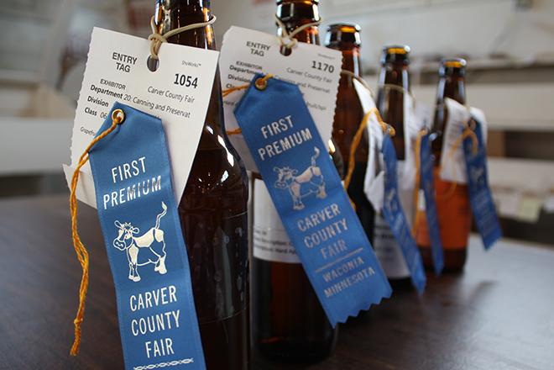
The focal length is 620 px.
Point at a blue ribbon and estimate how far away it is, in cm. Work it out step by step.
Pixel: (310, 200)
Opposite edges: (254, 76), (363, 309)
Apparent span = sqrt((363 - 254)**2 + (309 - 76)**2) = 257 px
Real span ~ 15.9 cm
Distance from the camera = focal length * real span / apparent span = 620 * 15.9 / 257 = 38.4 cm
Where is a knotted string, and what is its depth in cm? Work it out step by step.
Pixel: (76, 240)
Opposite edges: (71, 353), (113, 111)
Apparent span = sqrt((113 - 71)**2 + (353 - 111)**2) = 246 px
Real span ~ 13.9 cm
Distance from the camera = focal length * real span / apparent span = 620 * 13.9 / 246 = 35.0 cm
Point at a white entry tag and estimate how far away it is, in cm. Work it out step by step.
Pixel: (143, 95)
Opposite edges: (64, 166), (216, 51)
Apparent span = sqrt((216 - 64)**2 + (166 - 51)**2) = 191 px
Real span ~ 10.8 cm
Distance from the camera = focal length * real span / apparent span = 620 * 10.8 / 191 = 35.1 cm
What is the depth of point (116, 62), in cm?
36.4
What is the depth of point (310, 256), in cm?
38.4
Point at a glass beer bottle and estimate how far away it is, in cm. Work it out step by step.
Pixel: (396, 120)
Opposite edges: (393, 287), (394, 44)
Apparent span = sqrt((394 - 393)**2 + (287 - 44)**2) = 243 px
Real span ~ 23.0 cm
Distance from the camera = focal length * real span / apparent span = 620 * 23.0 / 243 = 58.7 cm
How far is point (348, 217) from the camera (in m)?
0.396
